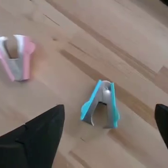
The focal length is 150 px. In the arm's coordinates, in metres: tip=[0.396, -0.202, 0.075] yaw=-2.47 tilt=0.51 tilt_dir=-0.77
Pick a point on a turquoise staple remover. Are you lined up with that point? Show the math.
Turquoise staple remover: pixel (107, 95)
Going straight down, the gripper lands at: (110, 108)
Gap right in the picture ≈ -0.004 m
Gap up in the picture ≈ 0.015 m
Picture right, in the arm's axes = (cos(yaw), sin(yaw)) = (cos(-2.47), sin(-2.47)) = (-0.783, -0.622)
Picture up, in the arm's axes = (-sin(yaw), cos(yaw)) = (0.622, -0.783)
Move = gap right · picture right + gap up · picture up = -0.004 · (-0.783, -0.622) + 0.015 · (0.622, -0.783) = (0.012, -0.009) m
Target = tip + move = (0.396, -0.202) + (0.012, -0.009) = (0.408, -0.211) m
Distance to move = √(0.012² + (-0.009)²) = 0.015 m
Lined up (within 0.02 m)? 0.015 < 0.02, so yes
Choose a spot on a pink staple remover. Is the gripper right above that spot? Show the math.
Pink staple remover: pixel (18, 67)
Going straight down, the gripper lands at: (110, 108)
Gap right in the picture ≈ -0.117 m
Gap up in the picture ≈ 0.049 m
Picture right, in the arm's axes = (cos(yaw), sin(yaw)) = (cos(-2.47), sin(-2.47)) = (-0.783, -0.622)
Picture up, in the arm's axes = (-sin(yaw), cos(yaw)) = (0.622, -0.783)
Move = gap right · picture right + gap up · picture up = -0.117 · (-0.783, -0.622) + 0.049 · (0.622, -0.783) = (0.122, 0.034) m
Target = tip + move = (0.396, -0.202) + (0.122, 0.034) = (0.518, -0.168) m
Distance to move = √(0.122² + 0.034²) = 0.127 m
Lined up (within 0.02 m)? 0.127 ≥ 0.02, so no
